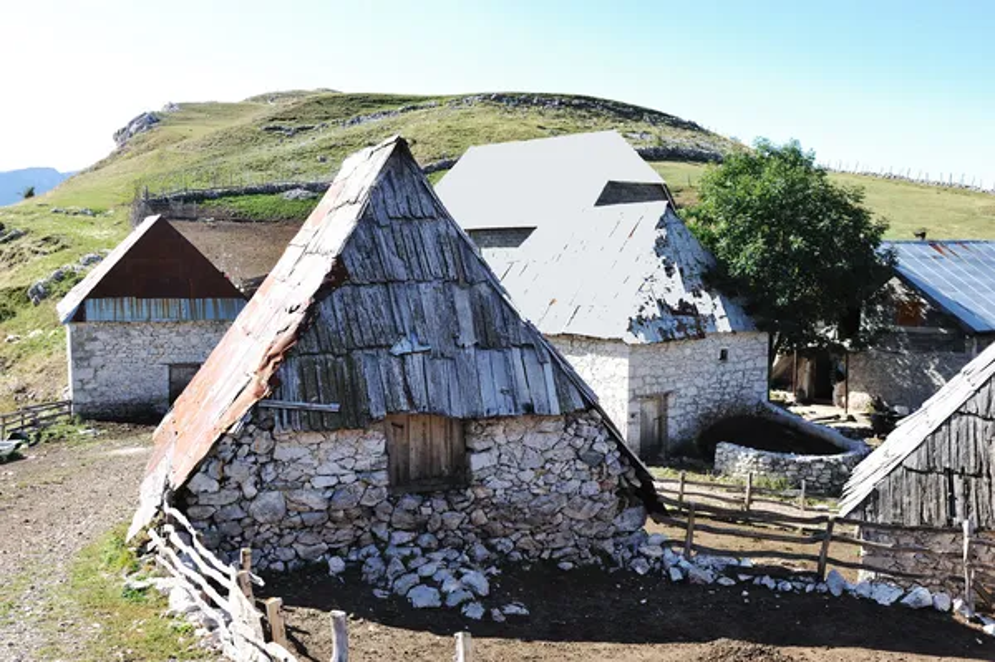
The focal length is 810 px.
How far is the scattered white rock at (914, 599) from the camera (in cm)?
1035.9
